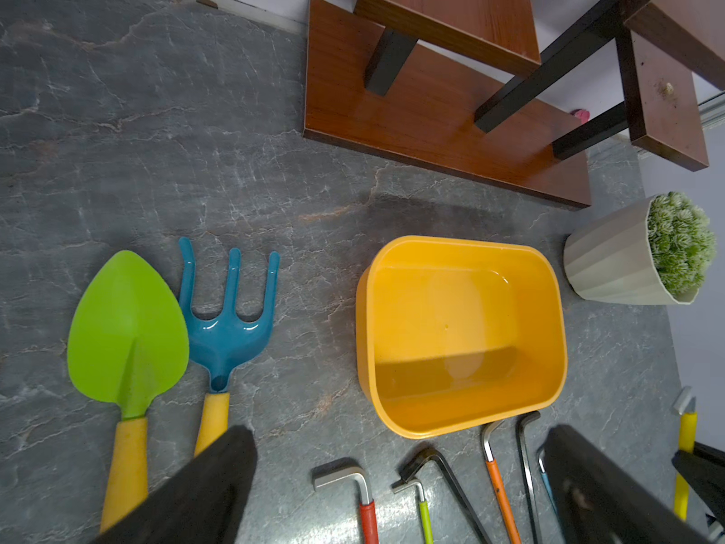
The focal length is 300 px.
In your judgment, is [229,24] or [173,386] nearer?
[173,386]

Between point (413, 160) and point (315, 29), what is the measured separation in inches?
6.38

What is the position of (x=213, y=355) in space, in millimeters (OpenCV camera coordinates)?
(-118, 63, 262)

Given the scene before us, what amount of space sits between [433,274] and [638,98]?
0.908 ft

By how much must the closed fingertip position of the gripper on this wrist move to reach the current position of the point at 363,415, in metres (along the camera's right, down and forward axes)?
(-0.008, 0.081, 0.207)

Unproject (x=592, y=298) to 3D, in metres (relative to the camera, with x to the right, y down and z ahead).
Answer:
(0.346, 0.038, 0.425)

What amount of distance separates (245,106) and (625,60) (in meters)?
0.404

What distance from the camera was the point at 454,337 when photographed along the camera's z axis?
0.345 meters

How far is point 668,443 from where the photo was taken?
0.477 m

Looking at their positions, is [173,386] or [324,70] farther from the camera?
[324,70]

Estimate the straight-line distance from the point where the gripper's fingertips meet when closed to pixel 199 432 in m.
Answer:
0.208

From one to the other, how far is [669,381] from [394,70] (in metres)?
0.683

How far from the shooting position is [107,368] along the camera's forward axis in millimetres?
240

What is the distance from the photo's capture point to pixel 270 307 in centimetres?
28.3

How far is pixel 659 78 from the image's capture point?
308 millimetres

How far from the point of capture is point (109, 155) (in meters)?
0.263

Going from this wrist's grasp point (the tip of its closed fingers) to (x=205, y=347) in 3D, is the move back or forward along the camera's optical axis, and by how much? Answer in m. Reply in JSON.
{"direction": "forward", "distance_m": 0.165}

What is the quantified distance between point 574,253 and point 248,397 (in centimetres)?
44.8

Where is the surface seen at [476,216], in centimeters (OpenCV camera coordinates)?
(15.2, -6.9, 38.9)

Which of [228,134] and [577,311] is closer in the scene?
[228,134]

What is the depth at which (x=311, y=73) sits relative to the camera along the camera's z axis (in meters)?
0.318

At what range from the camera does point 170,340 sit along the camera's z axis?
24.9 cm

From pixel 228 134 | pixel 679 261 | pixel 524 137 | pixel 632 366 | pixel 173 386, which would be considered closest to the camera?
pixel 173 386

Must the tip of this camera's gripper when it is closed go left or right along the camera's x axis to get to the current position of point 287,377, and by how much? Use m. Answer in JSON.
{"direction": "left", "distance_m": 0.075}

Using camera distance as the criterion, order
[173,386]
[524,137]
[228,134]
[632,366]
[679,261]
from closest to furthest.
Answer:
[173,386]
[228,134]
[679,261]
[524,137]
[632,366]

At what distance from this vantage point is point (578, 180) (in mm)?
460

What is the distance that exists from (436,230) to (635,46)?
11.06 inches
